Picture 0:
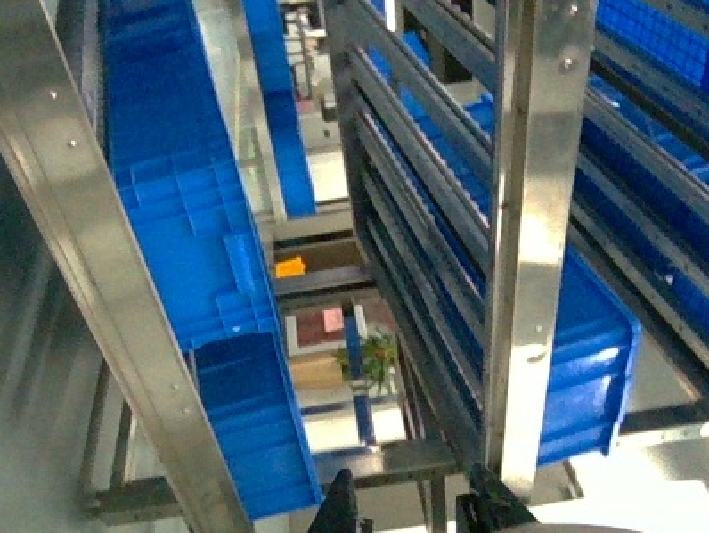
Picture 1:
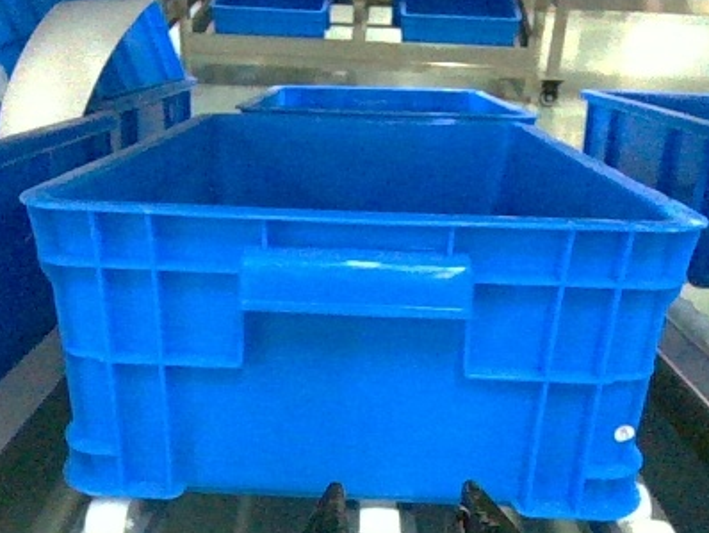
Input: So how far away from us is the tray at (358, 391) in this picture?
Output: I'd estimate 0.35 meters.
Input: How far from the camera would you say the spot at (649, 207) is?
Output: About 0.35 meters.
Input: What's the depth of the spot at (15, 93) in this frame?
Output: Approximately 0.65 meters.
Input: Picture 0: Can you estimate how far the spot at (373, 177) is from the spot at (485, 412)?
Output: Looks like 0.83 meters.
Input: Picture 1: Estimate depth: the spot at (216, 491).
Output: Close to 0.37 meters.
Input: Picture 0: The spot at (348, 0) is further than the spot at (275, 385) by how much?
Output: The gap is 0.37 meters.
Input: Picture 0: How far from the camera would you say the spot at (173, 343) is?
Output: 0.95 meters from the camera.
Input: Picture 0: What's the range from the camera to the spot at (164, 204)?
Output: Close to 0.91 meters.
